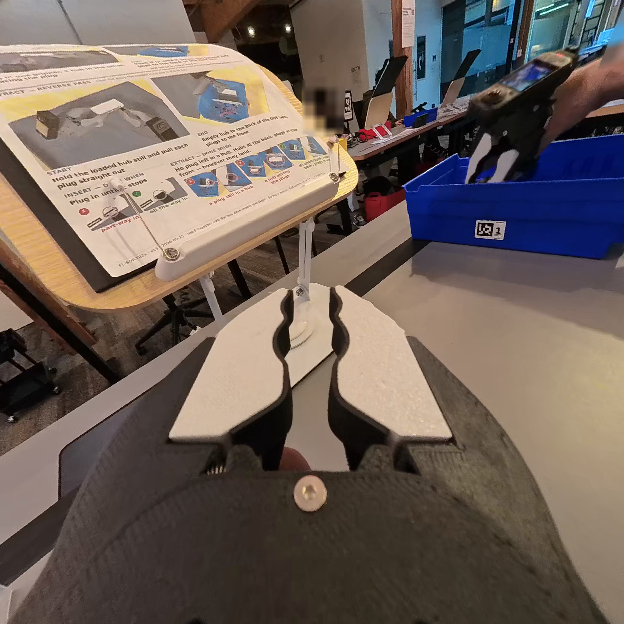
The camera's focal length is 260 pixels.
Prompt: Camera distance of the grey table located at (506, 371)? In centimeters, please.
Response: 25.0 centimeters.

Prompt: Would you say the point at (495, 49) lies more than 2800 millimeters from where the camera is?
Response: Yes.

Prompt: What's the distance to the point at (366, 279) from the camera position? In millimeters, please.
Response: 442 millimeters.

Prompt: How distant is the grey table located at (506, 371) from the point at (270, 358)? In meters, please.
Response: 0.263 meters.

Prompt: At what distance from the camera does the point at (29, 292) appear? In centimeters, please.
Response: 127.9 centimeters.

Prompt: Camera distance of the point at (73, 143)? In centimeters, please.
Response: 22.2 centimeters.

